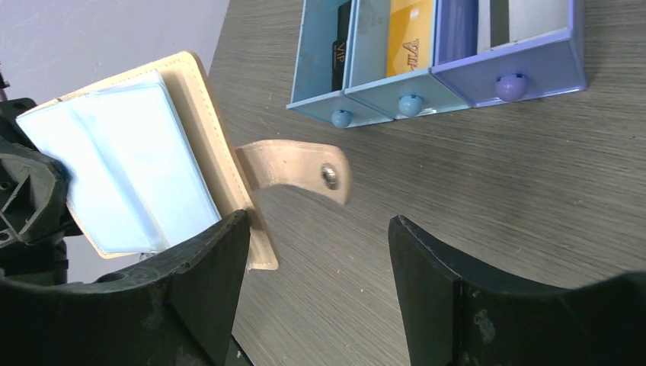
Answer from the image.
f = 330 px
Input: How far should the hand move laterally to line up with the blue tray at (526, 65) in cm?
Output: Right by 12.3 cm
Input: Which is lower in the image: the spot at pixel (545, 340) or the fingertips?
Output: The spot at pixel (545, 340)
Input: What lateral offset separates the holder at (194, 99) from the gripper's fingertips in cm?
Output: Left by 4.9 cm
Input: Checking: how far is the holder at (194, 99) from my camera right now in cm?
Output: 13.1 cm
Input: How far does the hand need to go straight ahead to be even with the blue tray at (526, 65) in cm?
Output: 9.7 cm
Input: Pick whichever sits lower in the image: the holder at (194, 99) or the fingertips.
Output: The fingertips
